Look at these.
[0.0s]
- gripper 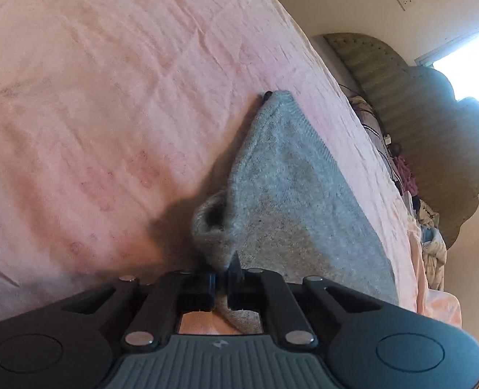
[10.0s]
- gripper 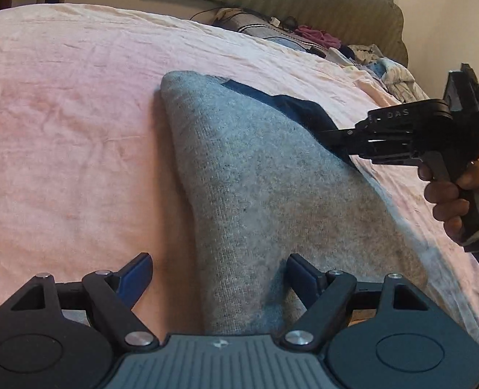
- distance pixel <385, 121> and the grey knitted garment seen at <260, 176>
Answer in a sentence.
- It's about 5.6 in.
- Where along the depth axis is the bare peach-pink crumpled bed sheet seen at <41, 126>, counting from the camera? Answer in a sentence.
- It's about 7.2 in away.
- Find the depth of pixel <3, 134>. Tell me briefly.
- 6.3 in.
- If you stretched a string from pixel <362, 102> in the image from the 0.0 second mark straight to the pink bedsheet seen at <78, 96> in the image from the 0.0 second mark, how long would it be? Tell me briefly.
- Somewhere around 58.7 in.
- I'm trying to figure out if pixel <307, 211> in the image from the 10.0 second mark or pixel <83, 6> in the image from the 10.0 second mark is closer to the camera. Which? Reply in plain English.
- Pixel <307, 211> in the image from the 10.0 second mark, by the look of it.
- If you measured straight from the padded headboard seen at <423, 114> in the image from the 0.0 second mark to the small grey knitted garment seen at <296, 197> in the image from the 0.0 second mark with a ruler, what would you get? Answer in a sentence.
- I get 62.9 in.
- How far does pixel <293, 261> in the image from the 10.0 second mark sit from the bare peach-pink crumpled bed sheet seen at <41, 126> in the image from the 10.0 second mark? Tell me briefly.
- ~8.7 in
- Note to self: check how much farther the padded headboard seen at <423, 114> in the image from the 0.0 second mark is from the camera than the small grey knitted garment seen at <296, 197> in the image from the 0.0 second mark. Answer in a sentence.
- The padded headboard seen at <423, 114> in the image from the 0.0 second mark is farther by 42.7 in.
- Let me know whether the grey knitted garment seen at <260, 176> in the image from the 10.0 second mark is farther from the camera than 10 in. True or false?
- false
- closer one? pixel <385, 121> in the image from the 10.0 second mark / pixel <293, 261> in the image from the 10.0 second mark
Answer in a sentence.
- That's pixel <293, 261> in the image from the 10.0 second mark.
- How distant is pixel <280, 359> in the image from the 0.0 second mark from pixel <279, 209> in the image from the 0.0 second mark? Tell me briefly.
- Estimated: 6.4 in.
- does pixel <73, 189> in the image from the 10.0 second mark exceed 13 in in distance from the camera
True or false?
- false
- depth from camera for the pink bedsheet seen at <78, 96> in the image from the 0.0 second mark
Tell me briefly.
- Depth: 4.9 in.
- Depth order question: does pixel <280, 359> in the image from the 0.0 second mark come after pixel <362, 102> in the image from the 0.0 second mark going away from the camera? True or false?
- false
